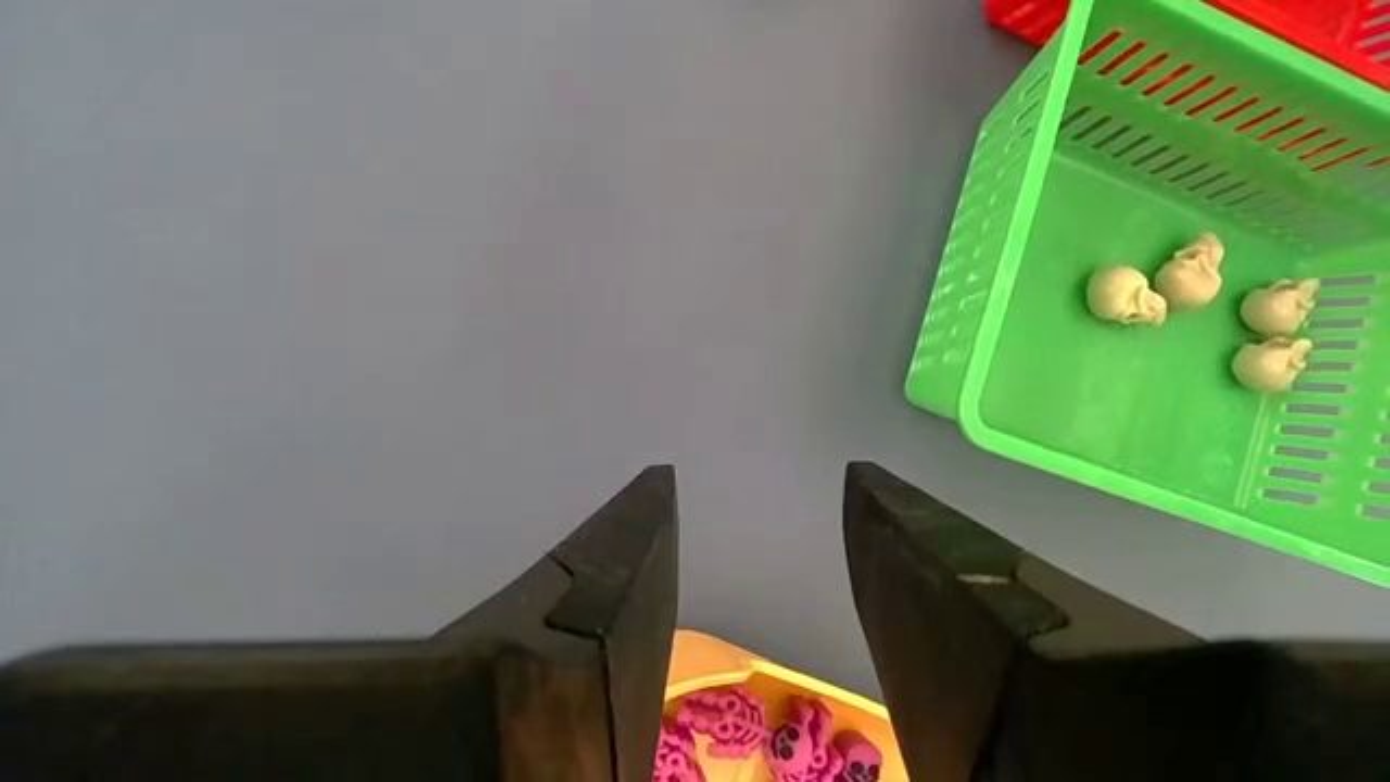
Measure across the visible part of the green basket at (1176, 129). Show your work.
Actual span ≈ 11.2 cm
Edge pixels: (1136, 501), (1289, 46)
Apparent span = sqrt((1289 - 1136)^2 + (501 - 46)^2) = 480 px
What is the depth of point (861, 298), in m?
0.204
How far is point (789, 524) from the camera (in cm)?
19.9
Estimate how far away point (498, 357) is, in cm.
18.5
